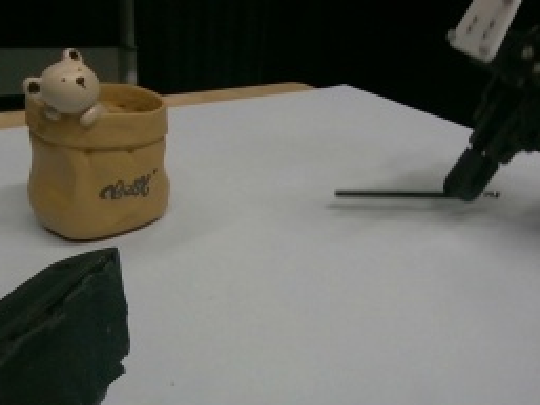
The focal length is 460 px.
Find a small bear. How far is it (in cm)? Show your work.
Location: (64, 89)
Endpoints: (44, 113), (94, 74)
Size in the image = sqrt((94 - 44)^2 + (113 - 74)^2) = 63 px
Real size ≈ 3.3 cm
Depth = focal length * real size / size in the image = 460 * 3.3 / 63 = 24.1 cm
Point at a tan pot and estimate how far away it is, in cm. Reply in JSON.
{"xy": [99, 179], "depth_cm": 25.8}
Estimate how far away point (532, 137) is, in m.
0.331
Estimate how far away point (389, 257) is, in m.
0.319
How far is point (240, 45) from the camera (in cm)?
214.6
